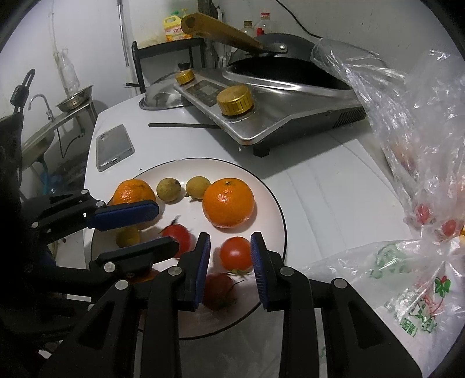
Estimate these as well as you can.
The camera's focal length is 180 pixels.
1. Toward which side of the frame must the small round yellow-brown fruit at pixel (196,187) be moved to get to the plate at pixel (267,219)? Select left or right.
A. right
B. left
A
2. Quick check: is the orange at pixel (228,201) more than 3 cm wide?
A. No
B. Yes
B
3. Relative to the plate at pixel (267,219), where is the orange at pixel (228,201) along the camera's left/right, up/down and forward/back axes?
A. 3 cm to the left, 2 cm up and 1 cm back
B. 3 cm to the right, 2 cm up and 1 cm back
A
